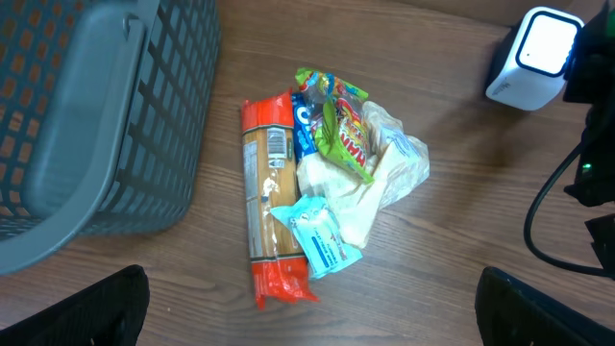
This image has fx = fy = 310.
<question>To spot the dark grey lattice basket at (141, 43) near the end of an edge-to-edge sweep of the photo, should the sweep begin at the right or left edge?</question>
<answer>right</answer>
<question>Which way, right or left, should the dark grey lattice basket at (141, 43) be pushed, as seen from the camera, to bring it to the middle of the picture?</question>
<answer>right</answer>
